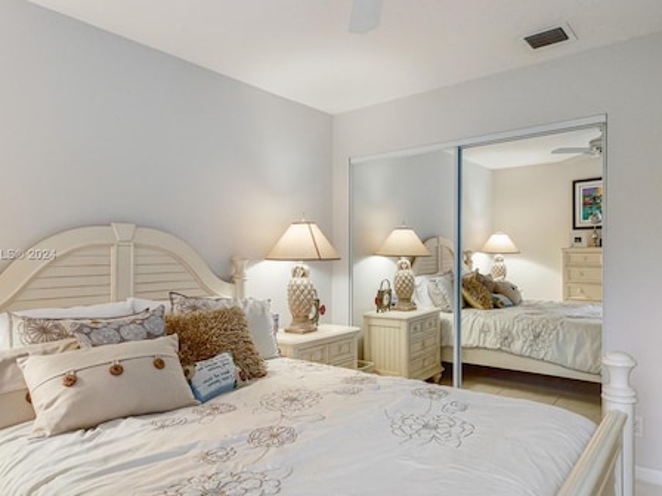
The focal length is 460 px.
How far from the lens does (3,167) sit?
216 cm

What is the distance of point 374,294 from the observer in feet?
12.4

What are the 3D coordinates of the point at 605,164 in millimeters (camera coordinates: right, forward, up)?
(1592, 2641, 484)

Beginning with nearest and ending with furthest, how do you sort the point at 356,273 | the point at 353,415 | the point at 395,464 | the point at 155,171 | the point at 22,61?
the point at 395,464, the point at 353,415, the point at 22,61, the point at 155,171, the point at 356,273

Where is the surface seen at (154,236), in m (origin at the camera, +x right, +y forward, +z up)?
(-0.99, 2.61, 0.06)

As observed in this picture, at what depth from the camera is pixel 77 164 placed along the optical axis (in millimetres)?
2391

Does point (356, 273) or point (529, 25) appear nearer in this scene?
point (529, 25)

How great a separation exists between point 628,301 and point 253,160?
2.54 m

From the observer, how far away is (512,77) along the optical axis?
9.89 ft

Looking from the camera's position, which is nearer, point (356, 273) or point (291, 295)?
point (291, 295)

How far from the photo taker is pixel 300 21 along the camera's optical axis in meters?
2.42

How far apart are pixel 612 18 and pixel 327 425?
2.43 metres

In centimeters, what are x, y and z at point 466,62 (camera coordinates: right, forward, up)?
(86, 292, 118)

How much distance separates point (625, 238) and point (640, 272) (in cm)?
20

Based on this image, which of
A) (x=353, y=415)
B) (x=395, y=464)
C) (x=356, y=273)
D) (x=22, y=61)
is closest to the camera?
(x=395, y=464)

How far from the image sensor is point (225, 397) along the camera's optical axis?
73.0 inches

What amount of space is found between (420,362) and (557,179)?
5.22 ft

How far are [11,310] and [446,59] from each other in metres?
2.73

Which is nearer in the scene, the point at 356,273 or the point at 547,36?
the point at 547,36

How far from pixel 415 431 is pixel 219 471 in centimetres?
61

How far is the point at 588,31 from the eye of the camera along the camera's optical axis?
249cm

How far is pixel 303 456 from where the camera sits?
1276 millimetres

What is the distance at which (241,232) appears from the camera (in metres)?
3.23
